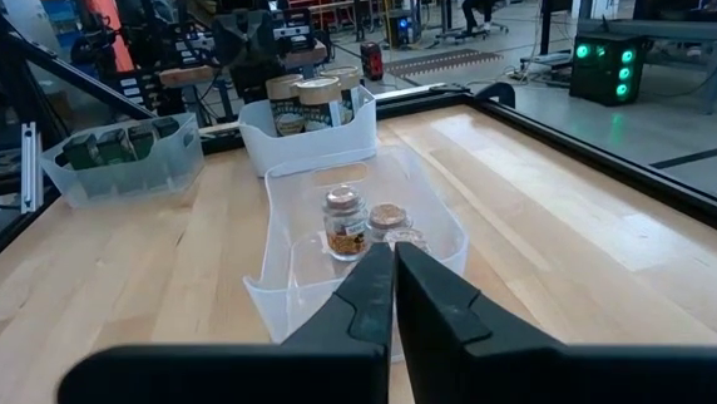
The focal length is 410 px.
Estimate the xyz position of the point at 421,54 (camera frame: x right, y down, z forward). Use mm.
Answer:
(734, -1716, 4761)

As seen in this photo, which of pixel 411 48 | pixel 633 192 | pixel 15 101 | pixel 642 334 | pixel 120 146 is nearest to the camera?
pixel 642 334

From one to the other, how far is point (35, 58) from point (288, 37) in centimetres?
43.8

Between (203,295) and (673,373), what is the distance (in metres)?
0.365

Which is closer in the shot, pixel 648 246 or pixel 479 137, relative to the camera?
pixel 648 246

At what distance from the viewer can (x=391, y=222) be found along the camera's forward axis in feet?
1.027

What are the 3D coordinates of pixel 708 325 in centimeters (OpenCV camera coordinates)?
(22.4, 7.9, 26.6)

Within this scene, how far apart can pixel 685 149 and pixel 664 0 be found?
5.274 ft

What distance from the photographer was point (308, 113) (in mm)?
604

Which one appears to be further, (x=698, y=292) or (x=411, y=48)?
(x=411, y=48)

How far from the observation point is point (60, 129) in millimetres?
687

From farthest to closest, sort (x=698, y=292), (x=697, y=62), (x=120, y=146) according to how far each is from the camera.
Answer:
(x=697, y=62) > (x=120, y=146) > (x=698, y=292)

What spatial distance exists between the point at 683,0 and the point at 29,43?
400.8 cm

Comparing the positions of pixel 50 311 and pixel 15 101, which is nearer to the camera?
pixel 50 311

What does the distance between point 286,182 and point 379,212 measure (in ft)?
0.847

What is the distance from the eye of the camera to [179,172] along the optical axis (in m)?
0.581

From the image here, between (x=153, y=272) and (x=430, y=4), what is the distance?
17.569 feet

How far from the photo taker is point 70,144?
585 mm

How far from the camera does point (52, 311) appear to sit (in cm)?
36.0

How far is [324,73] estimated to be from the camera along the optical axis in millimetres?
605

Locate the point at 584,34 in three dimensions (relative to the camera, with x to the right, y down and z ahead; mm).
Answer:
(1814, -1344, 3283)

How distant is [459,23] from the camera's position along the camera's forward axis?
16.747ft

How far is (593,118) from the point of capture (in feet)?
9.627
